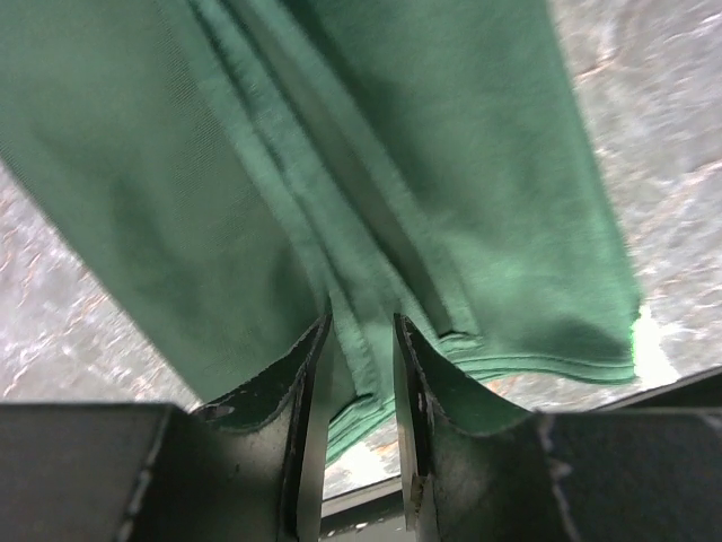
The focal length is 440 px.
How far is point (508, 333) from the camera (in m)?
0.152
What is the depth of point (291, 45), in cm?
11.7
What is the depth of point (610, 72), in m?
0.118
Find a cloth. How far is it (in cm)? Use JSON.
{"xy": [249, 163], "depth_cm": 13.2}
